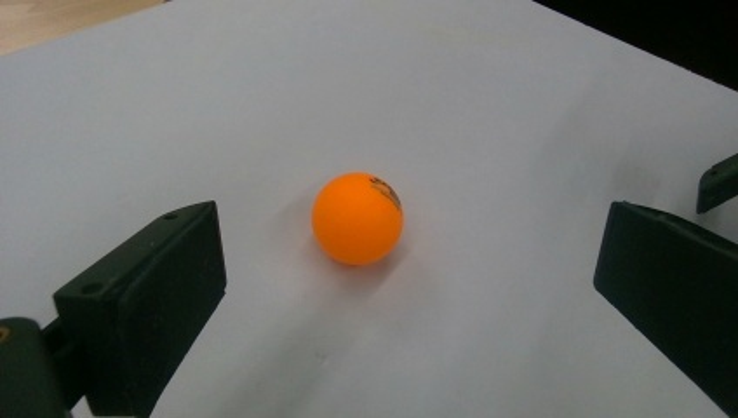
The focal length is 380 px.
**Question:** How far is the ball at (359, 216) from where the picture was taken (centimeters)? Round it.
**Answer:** 15 cm

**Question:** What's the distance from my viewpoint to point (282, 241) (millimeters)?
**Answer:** 178 mm

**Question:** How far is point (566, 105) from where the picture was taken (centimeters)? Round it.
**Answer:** 28 cm

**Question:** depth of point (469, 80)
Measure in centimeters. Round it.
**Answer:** 28 cm

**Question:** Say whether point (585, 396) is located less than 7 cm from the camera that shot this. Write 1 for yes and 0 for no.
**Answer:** 0

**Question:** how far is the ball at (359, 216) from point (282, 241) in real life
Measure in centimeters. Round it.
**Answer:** 5 cm

